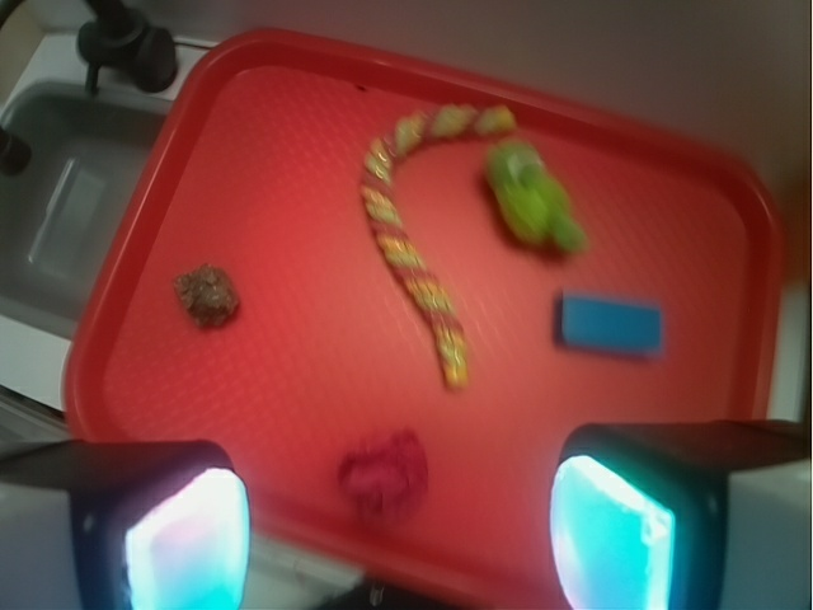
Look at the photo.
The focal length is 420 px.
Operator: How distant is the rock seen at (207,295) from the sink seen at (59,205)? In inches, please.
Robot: 6.2
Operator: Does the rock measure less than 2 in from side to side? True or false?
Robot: True.
